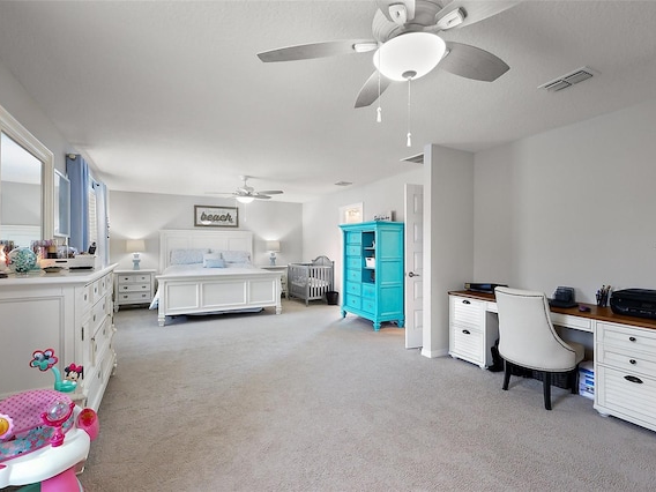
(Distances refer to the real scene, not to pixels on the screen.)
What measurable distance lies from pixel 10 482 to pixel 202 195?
22.2 ft

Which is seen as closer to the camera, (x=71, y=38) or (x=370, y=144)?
(x=71, y=38)

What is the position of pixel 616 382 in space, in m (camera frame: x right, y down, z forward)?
(2.03, 0.96, 2.40)

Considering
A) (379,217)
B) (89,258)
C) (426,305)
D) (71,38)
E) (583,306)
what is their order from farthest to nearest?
(379,217) > (426,305) > (583,306) > (89,258) > (71,38)

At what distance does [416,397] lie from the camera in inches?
108

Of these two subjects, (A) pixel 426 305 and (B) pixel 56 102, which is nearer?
(B) pixel 56 102

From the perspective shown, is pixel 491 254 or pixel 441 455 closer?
pixel 441 455

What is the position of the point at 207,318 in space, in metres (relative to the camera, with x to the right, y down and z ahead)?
(-2.03, 1.21, 5.65)

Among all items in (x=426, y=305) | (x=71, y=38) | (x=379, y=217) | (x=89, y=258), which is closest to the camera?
(x=71, y=38)

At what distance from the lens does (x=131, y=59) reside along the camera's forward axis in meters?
2.03

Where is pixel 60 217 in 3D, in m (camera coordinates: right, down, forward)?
(-2.51, -0.26, 3.14)

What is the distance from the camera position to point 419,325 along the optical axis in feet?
13.6

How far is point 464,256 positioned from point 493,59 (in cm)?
279

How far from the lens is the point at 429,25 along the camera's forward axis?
4.63ft

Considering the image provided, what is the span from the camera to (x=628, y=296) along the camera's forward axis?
2.47 m

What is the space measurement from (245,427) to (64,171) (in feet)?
10.2

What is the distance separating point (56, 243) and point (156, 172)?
2.79m

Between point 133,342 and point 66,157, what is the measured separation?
228cm

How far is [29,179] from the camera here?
7.86 ft

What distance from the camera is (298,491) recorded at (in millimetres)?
1692

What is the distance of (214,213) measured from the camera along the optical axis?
303 inches

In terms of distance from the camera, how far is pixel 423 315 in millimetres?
3949

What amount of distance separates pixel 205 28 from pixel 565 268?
11.5ft
